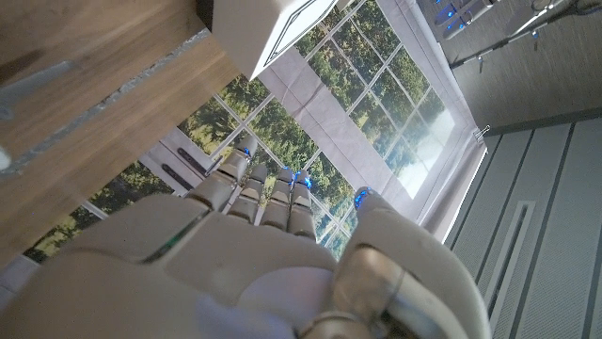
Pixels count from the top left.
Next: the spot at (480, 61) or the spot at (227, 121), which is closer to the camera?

Between the spot at (480, 61) and the spot at (227, 121), the one more in the foreground is the spot at (227, 121).

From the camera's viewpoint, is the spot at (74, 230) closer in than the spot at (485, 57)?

Yes

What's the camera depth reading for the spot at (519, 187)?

Relative to the camera, the spot at (519, 187) sits at a depth of 1.49 meters.

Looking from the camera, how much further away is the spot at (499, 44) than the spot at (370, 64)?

Behind the spot at (370, 64), at a greater camera distance, sits the spot at (499, 44), by 0.73 meters.

